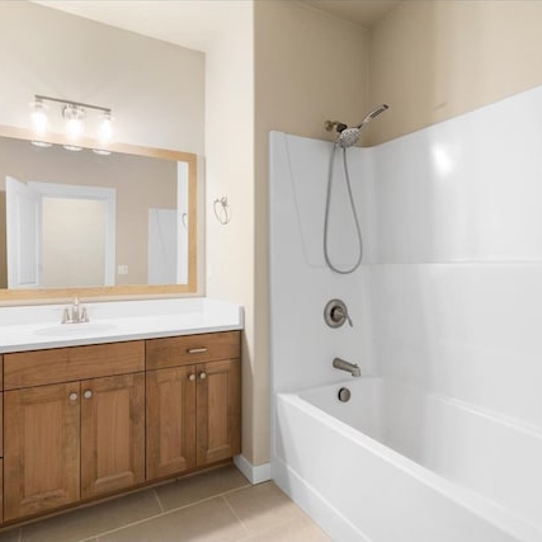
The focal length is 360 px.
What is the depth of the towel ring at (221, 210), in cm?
229.3
